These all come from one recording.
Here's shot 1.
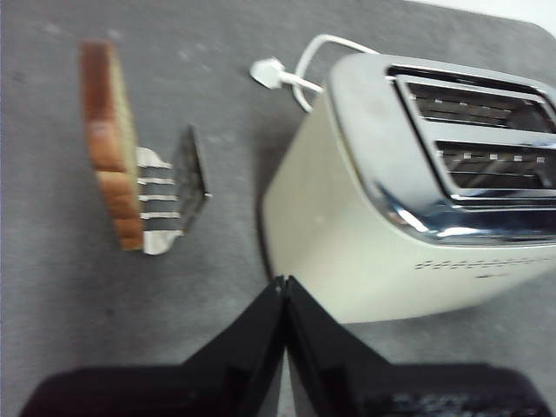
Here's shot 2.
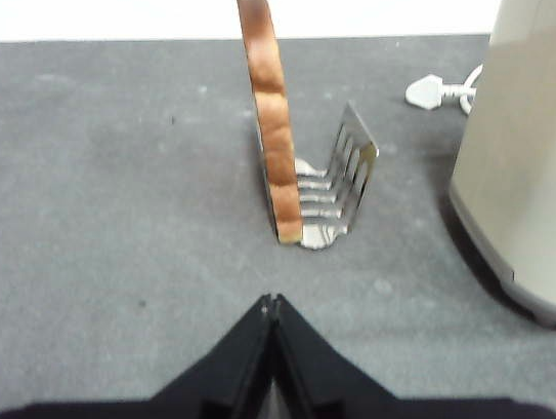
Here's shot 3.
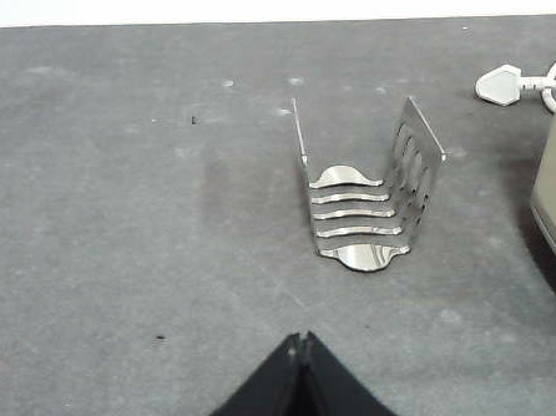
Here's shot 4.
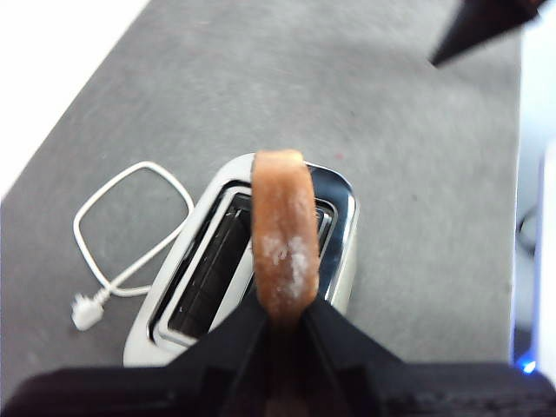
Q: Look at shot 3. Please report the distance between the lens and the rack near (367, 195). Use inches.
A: 14.6 in
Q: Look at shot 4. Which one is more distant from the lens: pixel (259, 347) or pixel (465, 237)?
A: pixel (465, 237)
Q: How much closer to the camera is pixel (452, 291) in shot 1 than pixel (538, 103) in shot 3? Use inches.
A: 7.2 in
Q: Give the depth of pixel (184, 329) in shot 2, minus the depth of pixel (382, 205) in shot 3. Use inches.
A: -4.4 in
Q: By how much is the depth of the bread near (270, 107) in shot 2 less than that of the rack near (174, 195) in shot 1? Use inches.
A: 4.8 in
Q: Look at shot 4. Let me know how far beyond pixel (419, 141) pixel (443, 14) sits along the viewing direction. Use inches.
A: 5.2 in
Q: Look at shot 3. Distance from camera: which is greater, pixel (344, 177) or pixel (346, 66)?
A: pixel (346, 66)
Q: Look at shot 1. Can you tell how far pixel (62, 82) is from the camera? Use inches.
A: 15.9 in
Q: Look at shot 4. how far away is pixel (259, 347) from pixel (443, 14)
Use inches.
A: 31.9 in
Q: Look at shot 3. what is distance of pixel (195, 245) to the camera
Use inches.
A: 13.0 in
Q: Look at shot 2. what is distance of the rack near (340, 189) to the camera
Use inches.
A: 14.4 in
